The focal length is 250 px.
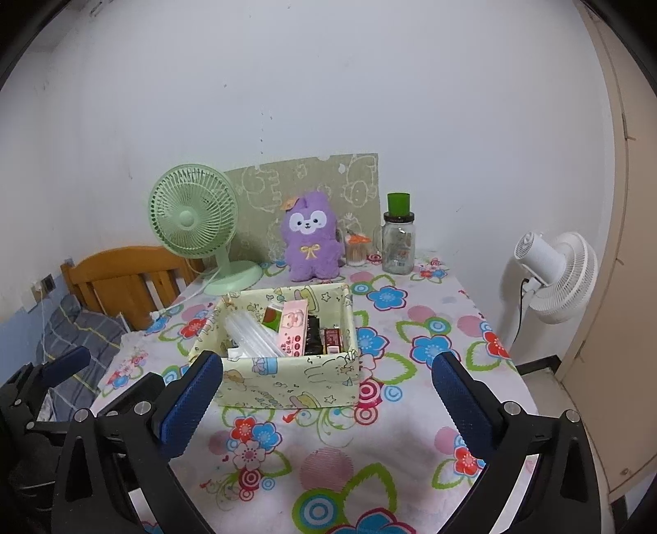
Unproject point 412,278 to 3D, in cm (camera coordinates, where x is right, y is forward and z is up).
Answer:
(19.9, 56.2, 0.7)

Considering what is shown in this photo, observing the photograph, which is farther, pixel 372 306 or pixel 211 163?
pixel 211 163

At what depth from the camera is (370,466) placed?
0.707 ft

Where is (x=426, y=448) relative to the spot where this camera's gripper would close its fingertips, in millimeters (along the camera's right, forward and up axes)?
(111, 93, -151)

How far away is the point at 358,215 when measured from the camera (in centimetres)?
67.0

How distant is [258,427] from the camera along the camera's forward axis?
0.272 metres

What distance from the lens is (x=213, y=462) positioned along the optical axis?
0.222 metres

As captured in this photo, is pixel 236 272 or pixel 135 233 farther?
pixel 135 233

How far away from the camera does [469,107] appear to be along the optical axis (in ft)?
1.618

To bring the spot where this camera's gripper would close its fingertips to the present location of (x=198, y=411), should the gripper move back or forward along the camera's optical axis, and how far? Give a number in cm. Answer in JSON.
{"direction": "back", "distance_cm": 5.0}

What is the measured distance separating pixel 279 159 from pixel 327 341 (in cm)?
50.8

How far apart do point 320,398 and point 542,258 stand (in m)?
0.659

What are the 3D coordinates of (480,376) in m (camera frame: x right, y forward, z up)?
(0.220, 0.295, -0.136)

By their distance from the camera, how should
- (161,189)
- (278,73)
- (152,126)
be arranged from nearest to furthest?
1. (161,189)
2. (278,73)
3. (152,126)

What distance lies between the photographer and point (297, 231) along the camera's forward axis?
59.3cm

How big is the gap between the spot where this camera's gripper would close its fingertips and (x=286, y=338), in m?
0.211

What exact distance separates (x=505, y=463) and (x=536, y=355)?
1396mm

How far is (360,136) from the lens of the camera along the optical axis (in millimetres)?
570

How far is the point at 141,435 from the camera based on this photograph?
0.050m

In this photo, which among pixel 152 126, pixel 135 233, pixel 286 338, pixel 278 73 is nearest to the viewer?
pixel 286 338

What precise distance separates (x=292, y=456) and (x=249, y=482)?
6.0 cm

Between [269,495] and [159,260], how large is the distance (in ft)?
2.577

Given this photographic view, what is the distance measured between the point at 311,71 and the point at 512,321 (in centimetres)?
109.2

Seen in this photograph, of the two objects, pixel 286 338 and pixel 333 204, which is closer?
pixel 286 338

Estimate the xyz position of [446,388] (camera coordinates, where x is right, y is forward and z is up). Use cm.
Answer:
(5.1, 9.2, -4.5)

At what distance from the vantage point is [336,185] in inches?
24.96

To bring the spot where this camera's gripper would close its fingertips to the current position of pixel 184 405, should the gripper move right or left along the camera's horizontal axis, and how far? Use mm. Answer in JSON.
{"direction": "left", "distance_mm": 50}
